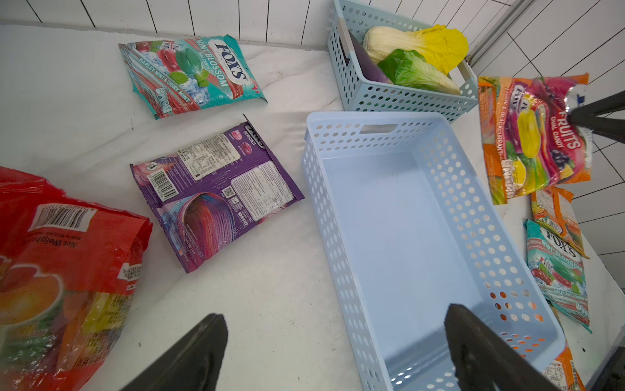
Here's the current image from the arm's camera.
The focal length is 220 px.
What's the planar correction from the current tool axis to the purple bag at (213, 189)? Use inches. 5.0 to the left, 0.8 down
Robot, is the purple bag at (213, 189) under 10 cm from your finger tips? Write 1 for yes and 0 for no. 0
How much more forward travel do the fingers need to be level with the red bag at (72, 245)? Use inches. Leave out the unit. 3.1
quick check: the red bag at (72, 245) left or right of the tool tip left
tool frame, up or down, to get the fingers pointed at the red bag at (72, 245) down
